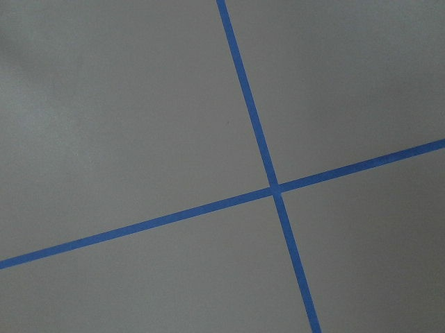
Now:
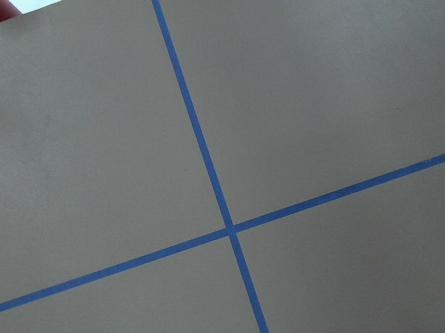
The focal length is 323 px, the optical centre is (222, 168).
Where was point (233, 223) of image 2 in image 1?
[279, 183]
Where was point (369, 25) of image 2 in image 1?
out of view
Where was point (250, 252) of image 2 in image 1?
[296, 214]
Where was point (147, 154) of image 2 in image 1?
[187, 103]
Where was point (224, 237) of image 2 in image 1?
[267, 197]
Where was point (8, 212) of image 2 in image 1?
[38, 159]
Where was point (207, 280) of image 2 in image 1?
[247, 241]
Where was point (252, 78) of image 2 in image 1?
[307, 21]
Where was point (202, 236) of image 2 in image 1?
[244, 195]
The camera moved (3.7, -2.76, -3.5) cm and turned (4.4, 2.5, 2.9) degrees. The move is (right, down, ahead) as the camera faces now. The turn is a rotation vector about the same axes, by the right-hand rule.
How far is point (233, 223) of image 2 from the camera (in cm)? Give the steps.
In image 1: (279, 183)
Lens distortion: small
With the camera's turn undone = (279, 183) rotated by (-4.4, -2.5, -2.9) degrees = (266, 205)
Shift in x = 266 - 233 = 33 px
Pixels from centre = 266 - 222 = 44 px
Depth = (focal length * move right - pixels from centre * move ahead) / shift = (323 * 3.7 - 44 * (-3.5)) / 33 = (1195.1 - (-154)) / 33 = 1349.1 / 33 = 40.9 cm
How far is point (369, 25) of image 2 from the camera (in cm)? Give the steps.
In image 1: out of view, so can't triangulate
Depth by eye ~ 44.5 cm
